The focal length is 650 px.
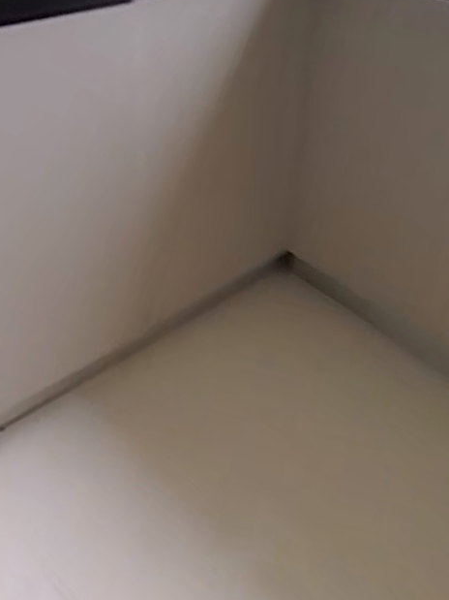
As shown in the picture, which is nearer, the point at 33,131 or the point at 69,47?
the point at 69,47

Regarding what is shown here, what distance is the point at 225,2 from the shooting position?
1033mm

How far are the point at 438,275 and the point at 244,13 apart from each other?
0.665 m

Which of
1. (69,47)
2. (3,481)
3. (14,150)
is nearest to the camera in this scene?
(69,47)

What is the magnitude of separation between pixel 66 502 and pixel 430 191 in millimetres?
910

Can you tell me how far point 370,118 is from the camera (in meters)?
1.326

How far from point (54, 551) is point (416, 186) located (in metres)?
0.955

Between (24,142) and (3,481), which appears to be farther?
(3,481)

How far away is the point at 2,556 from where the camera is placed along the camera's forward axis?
3.587 feet

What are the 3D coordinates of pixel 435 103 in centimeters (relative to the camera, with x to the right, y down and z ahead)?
(39.4, -36.6, 118.2)

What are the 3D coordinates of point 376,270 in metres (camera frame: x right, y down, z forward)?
(0.354, -0.070, 1.519)

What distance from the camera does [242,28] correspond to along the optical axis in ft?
3.754

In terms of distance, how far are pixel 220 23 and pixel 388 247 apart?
64.8 cm

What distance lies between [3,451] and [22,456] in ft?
0.112

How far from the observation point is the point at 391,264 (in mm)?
1475

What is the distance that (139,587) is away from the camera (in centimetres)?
109.2

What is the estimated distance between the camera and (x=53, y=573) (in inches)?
42.84

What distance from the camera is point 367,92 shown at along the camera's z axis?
1.257m

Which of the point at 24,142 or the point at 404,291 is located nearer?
the point at 24,142

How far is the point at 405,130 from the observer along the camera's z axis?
127.6cm

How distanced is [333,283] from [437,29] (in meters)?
0.601

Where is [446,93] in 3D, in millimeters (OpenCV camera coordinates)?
(404, -375, 1153)

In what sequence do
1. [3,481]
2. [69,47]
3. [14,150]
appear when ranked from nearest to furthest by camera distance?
[69,47] < [14,150] < [3,481]
